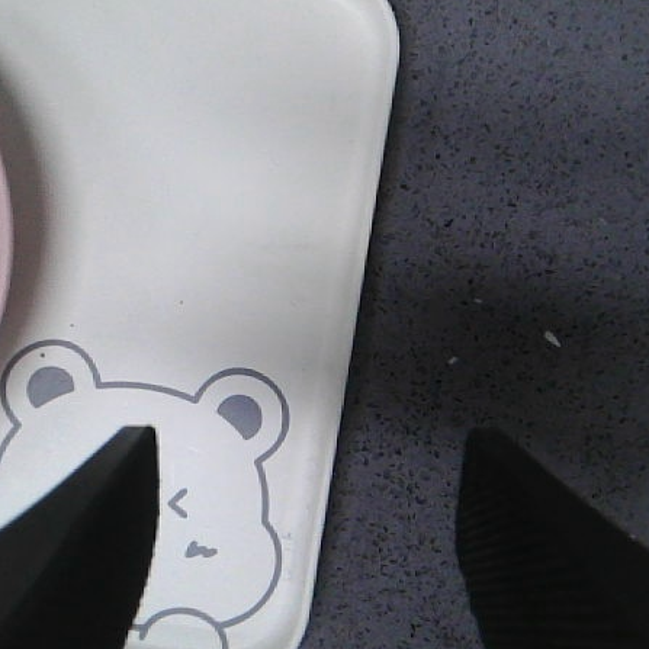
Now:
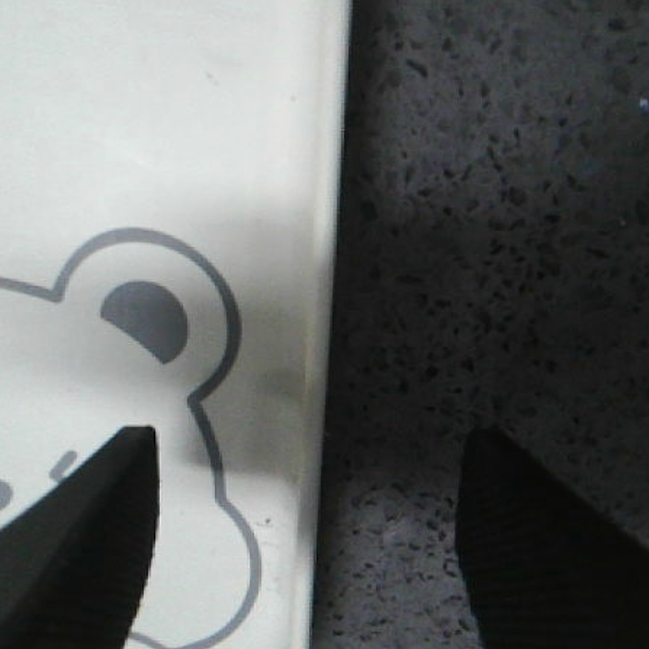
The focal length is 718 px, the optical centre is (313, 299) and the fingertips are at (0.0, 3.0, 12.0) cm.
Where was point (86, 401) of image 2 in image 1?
[198, 460]
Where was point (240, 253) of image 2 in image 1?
[294, 379]
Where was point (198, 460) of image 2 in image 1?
[255, 498]
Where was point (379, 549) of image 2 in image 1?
[346, 558]
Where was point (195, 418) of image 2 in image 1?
[257, 472]
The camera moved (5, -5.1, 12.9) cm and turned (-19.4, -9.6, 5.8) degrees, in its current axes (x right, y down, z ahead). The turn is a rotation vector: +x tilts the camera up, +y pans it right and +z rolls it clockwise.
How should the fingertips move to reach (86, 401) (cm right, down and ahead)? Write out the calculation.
In image 1: (198, 460)
Lens distortion: small
Without the rotation = (198, 460) rotated by (19.4, 9.6, -5.8) degrees = (325, 218)
Parallax in x = 325 − 86 = 239 px
Pixels from centre = 325 − 313 = 12 px
Depth = (focal length × move right − pixels from centre × move ahead) ÷ parallax = (718 × 5 − 12 × 12.9) ÷ 239 = (3590 − 154.8) ÷ 239 = 3435.2 ÷ 239 = 14.4 cm
Right of the camera = (x − centre x) × depth ÷ focal length = (86 − 313) × 14.4 ÷ 718 = -4.6 cm
Down from the camera = (y − centre y) × depth ÷ focal length = (401 − 299) × 14.4 ÷ 718 = 2.0 cm
From the fingertips = (right, down, depth) − fingertips = (-4.6, 2.0, 14.4) − (0.0, 3.0, 12.0) = (-4.6, -1.0, 2.4) cm
Between the fingers? no
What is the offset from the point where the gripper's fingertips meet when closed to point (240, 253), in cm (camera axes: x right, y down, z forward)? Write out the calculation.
In image 1: (294, 379)
Lens distortion: small
Without the rotation = (294, 379) rotated by (19.4, 9.6, -5.8) degrees = (413, 127)
Parallax in x = 413 − 240 = 173 px
Pixels from centre = 413 − 313 = 100 px
Depth = (focal length × move right − pixels from centre × move ahead) ÷ parallax = (718 × 5 − 100 × 12.9) ÷ 173 = (3590 − 1290) ÷ 173 = 2300 ÷ 173 = 13.3 cm
Right of the camera = (x − centre x) × depth ÷ focal length = (240 − 313) × 13.3 ÷ 718 = -1.4 cm
Down from the camera = (y − centre y) × depth ÷ focal length = (253 − 299) × 13.3 ÷ 718 = -0.9 cm
From the fingertips = (right, down, depth) − fingertips = (-1.4, -0.9, 13.3) − (0.0, 3.0, 12.0) = (-1.4, -3.9, 1.3) cm
Between the fingers? no
